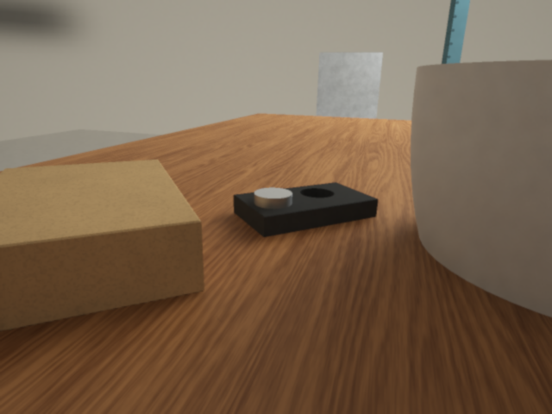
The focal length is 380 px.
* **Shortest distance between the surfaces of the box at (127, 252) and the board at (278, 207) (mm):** 51
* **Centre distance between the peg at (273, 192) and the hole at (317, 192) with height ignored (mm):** 47
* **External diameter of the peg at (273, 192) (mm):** 29
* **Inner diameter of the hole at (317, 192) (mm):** 29
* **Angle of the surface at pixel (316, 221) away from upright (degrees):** 0
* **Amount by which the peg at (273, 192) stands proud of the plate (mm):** 8
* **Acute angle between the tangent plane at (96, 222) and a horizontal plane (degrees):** 0
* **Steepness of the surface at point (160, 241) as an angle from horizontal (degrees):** 90
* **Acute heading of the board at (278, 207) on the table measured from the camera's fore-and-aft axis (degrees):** 62
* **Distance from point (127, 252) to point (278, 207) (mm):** 125
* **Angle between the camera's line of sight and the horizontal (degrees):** 19
